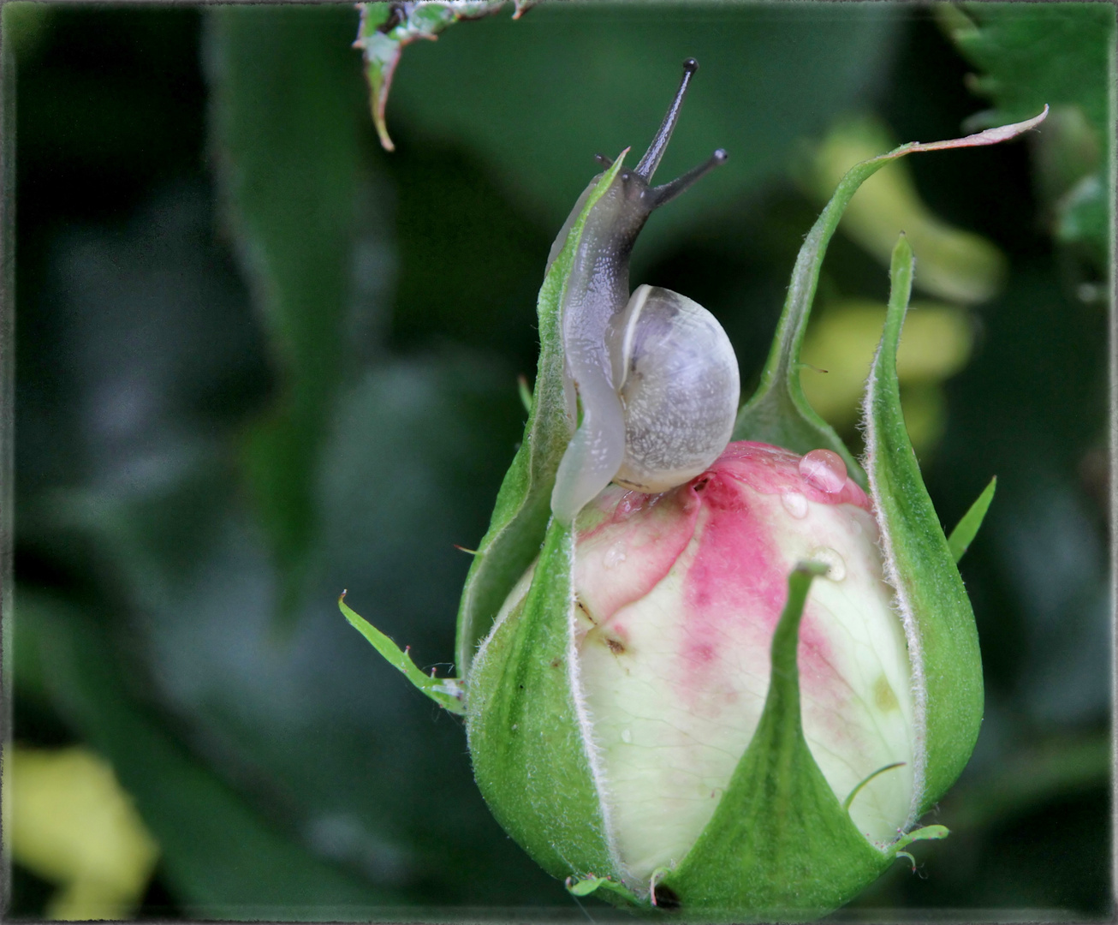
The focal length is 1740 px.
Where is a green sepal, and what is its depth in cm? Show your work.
Location: (923, 570)
Opposite edges: (900, 240), (954, 781)
Apparent span = sqrt((954 - 900)^2 + (781 - 240)^2) = 544 px
Actual span: about 2.6 cm
Distance = focal length * actual span / apparent span = 1740 * 2.6 / 544 = 8.3 cm
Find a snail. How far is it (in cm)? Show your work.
Location: (639, 350)
Opposite edges: (639, 488), (689, 58)
Apparent span = sqrt((689 - 639)^2 + (488 - 58)^2) = 433 px
Actual span: about 2.1 cm
Distance = focal length * actual span / apparent span = 1740 * 2.1 / 433 = 8.4 cm
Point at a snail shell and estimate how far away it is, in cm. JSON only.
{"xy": [671, 388], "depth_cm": 8.2}
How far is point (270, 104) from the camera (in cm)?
11.5
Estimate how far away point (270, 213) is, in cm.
11.5
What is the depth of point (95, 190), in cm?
12.5
